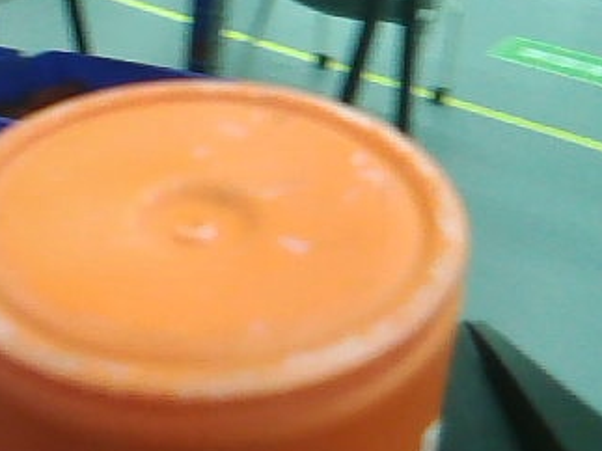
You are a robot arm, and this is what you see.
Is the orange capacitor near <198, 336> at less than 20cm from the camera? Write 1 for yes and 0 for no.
1
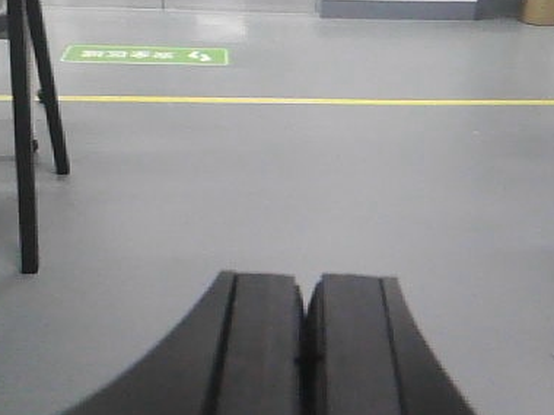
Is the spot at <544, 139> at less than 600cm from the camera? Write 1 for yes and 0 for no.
1
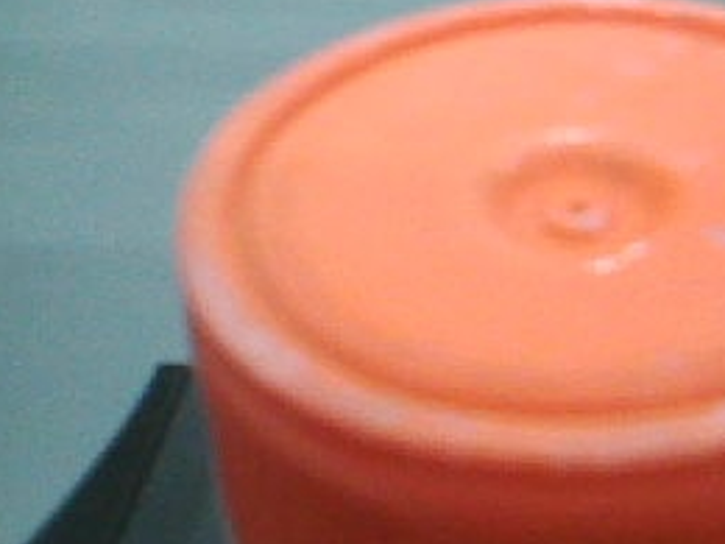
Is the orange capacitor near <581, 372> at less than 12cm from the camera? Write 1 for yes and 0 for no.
1
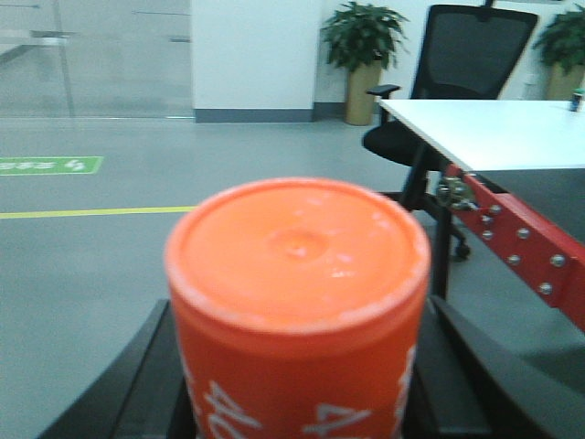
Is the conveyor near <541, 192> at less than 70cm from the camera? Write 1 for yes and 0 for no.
0
